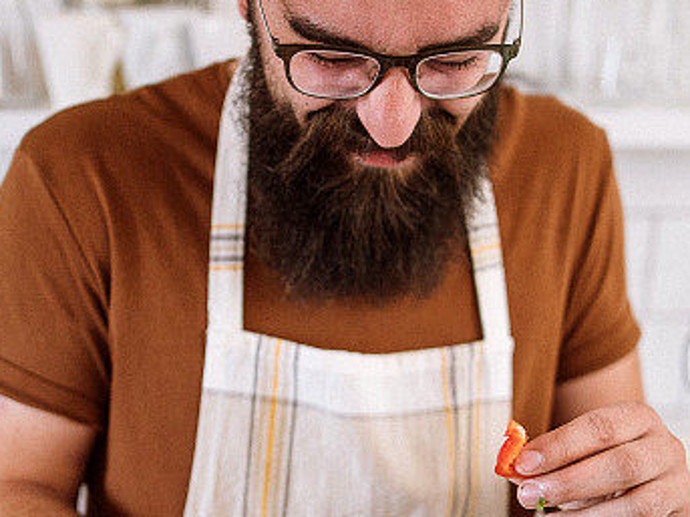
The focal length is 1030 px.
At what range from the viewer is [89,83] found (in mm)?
1416

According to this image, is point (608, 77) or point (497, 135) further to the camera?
point (608, 77)

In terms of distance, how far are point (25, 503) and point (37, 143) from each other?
374 millimetres

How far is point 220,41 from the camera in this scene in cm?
139

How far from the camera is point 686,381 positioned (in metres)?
1.87

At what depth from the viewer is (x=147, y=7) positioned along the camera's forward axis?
153 centimetres

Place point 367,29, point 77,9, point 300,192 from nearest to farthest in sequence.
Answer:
1. point 367,29
2. point 300,192
3. point 77,9

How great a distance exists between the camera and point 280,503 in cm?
108

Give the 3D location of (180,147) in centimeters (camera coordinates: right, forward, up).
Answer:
(-18, 112, 12)

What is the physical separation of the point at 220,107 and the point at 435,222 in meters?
0.27

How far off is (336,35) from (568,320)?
0.51 m

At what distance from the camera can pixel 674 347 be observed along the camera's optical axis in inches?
72.9

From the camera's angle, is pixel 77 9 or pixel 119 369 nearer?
pixel 119 369

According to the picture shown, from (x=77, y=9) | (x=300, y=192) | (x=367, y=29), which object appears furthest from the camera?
(x=77, y=9)

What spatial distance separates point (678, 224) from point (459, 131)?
2.76 feet

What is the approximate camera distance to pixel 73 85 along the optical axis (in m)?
1.42

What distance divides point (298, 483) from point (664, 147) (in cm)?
88

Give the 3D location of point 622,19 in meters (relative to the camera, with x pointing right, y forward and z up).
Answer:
(0.40, 1.53, 0.34)

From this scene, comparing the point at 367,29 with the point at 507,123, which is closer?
the point at 367,29

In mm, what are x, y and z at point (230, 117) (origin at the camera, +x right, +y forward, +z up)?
(-125, 1139, 150)

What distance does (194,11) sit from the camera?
1.45 metres

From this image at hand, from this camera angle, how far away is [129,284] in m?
1.07

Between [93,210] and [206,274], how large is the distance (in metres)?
0.13
